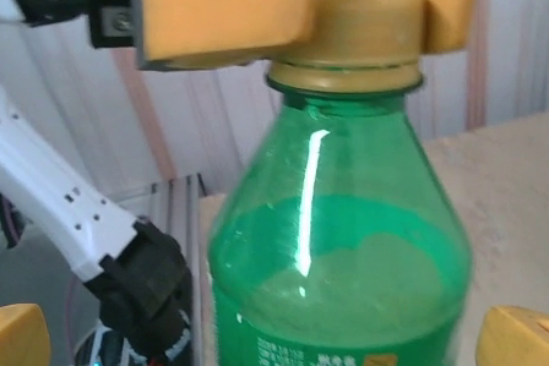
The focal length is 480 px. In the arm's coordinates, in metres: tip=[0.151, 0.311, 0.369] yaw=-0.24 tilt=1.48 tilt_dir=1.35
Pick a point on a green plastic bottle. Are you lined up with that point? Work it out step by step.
Green plastic bottle: at (341, 316)
Spot straight below the gripper: (270, 355)
Error right in the image ≈ 0.015 m
Error up in the image ≈ 0.002 m
Image right, in the arm's axes = (cos(yaw), sin(yaw)) = (cos(-0.24), sin(-0.24)) = (0.971, -0.238)
Image up, in the arm's axes = (-sin(yaw), cos(yaw)) = (0.238, 0.971)
Move = error right × image right + error up × image up = 0.015 × (0.971, -0.238) + 0.002 × (0.238, 0.971) = (0.015, -0.002) m
Goal = tip + move = (0.151, 0.311) + (0.015, -0.002) = (0.166, 0.309) m
Distance to move = √(0.015² + (-0.002)²) = 0.015 m
Lined up (within 0.02 m)? 0.015 < 0.02, so yes
